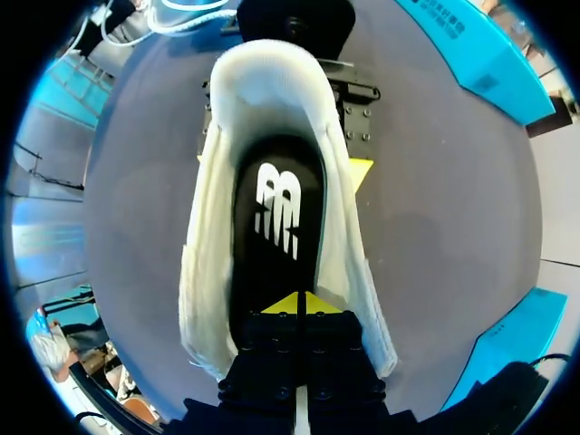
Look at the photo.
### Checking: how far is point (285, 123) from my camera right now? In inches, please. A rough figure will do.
About 4 inches.

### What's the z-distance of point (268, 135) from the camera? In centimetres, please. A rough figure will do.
About 11 centimetres.

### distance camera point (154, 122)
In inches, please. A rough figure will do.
About 6 inches.

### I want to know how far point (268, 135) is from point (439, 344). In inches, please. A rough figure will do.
About 12 inches.

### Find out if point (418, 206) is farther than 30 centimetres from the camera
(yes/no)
No.

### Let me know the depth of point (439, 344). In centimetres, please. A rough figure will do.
About 16 centimetres.

